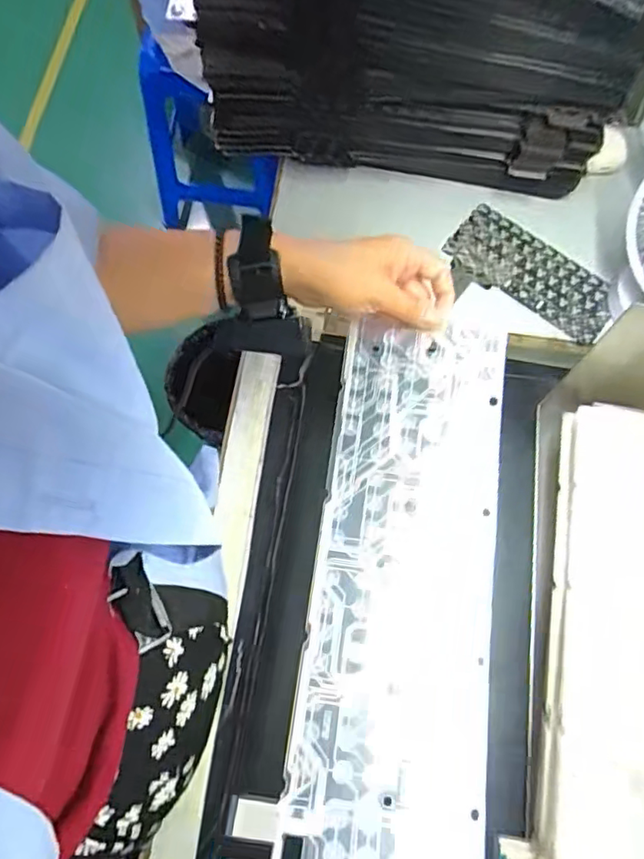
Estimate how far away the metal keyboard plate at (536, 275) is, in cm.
60.5
